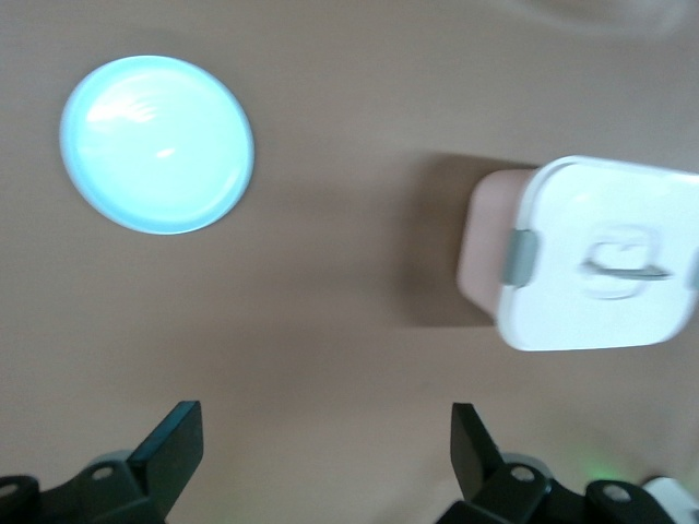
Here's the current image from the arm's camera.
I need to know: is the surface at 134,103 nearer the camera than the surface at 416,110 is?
yep

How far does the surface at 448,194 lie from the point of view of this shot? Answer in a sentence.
The camera depth at the surface at 448,194 is 60 cm.

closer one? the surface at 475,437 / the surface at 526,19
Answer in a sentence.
Out of the surface at 475,437 and the surface at 526,19, closest to the camera is the surface at 475,437.

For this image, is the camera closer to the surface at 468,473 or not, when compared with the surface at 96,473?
nope

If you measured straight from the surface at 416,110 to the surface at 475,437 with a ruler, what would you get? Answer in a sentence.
The Euclidean distance from the surface at 416,110 to the surface at 475,437 measures 50 cm.

